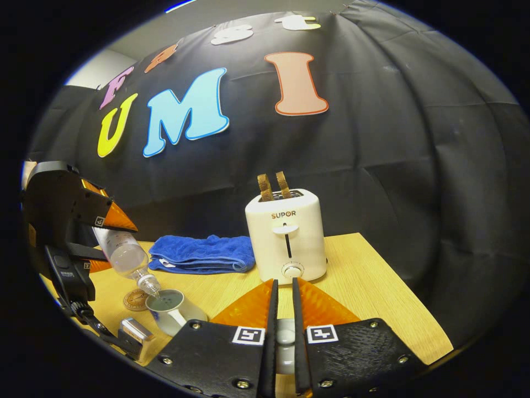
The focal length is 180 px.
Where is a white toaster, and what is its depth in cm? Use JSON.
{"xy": [285, 228], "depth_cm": 25.3}
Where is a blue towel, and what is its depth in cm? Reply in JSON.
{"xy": [214, 255], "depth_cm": 36.9}
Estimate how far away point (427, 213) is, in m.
0.413
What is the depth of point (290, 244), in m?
0.261
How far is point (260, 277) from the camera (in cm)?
29.3
